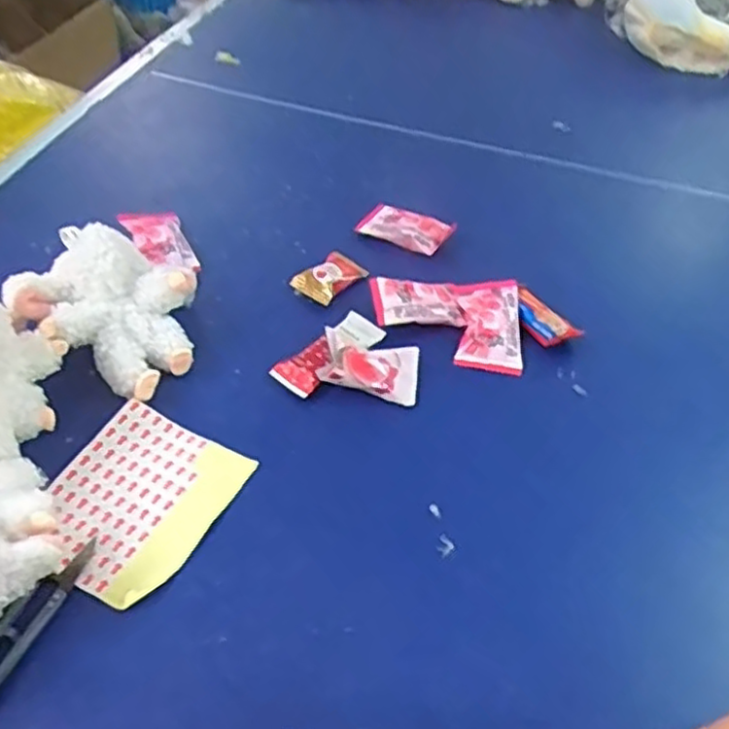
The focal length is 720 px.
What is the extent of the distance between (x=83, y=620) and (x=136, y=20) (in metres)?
1.842

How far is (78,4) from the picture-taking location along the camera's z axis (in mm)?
1353

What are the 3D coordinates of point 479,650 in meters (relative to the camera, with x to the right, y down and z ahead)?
(0.066, 0.163, 0.409)

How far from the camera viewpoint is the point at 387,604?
1.383ft

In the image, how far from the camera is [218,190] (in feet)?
2.280

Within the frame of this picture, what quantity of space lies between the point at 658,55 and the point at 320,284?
0.657 m

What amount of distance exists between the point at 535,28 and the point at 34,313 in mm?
833

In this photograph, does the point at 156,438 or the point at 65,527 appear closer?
the point at 65,527

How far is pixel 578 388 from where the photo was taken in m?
0.548

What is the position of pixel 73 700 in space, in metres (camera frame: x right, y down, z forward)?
(-0.149, 0.172, 0.368)

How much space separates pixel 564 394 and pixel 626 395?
4.9 centimetres

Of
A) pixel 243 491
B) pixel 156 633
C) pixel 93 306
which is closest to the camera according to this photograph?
pixel 156 633

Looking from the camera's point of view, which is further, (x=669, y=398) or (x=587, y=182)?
(x=587, y=182)

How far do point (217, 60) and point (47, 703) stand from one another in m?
0.743

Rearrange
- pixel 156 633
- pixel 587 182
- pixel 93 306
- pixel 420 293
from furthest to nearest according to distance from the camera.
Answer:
pixel 587 182 → pixel 420 293 → pixel 93 306 → pixel 156 633

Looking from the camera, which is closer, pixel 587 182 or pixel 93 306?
pixel 93 306

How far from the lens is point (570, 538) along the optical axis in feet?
1.530

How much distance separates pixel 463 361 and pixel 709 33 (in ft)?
2.245

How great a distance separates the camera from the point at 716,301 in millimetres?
628

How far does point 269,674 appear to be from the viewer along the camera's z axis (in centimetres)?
39.2

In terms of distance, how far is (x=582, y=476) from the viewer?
0.502 metres

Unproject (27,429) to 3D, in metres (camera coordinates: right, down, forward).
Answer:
(-0.217, 0.042, 0.463)

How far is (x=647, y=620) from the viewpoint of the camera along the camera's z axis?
43.1 cm
